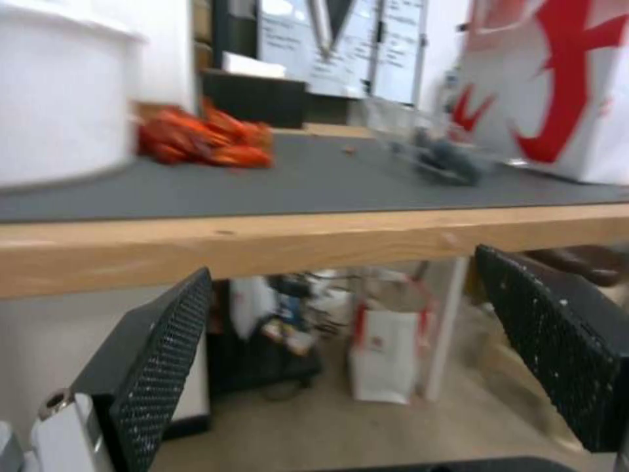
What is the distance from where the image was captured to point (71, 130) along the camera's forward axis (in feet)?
0.72

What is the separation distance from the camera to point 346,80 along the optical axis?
2.60m

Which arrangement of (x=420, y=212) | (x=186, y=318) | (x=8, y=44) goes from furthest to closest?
1. (x=420, y=212)
2. (x=8, y=44)
3. (x=186, y=318)

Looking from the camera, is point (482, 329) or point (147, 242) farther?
point (482, 329)

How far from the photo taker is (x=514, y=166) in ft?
1.77

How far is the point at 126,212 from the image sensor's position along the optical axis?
20.9cm

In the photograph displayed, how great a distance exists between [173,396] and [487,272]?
0.11m

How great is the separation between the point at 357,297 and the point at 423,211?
37.42 inches

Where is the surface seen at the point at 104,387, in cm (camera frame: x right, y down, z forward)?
(-4.6, 2.3, 6.9)

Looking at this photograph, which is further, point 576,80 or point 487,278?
point 576,80

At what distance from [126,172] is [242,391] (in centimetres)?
100.9

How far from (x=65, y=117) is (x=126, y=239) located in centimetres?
9.3

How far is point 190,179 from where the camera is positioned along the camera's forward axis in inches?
11.32

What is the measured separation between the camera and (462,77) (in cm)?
63.1

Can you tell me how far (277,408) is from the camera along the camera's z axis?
113.9 centimetres

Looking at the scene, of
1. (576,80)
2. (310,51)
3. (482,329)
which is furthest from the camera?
(310,51)

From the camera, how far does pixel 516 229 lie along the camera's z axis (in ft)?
0.98

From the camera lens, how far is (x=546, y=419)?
123.6 centimetres

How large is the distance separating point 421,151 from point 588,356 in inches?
13.40

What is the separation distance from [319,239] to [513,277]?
0.14 meters

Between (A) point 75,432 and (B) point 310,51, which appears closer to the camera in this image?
(A) point 75,432

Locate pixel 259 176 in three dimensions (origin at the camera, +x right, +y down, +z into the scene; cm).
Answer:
(-5.5, -5.1, 31.8)

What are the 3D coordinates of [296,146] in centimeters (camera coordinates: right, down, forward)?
(-2.8, -11.5, 49.6)
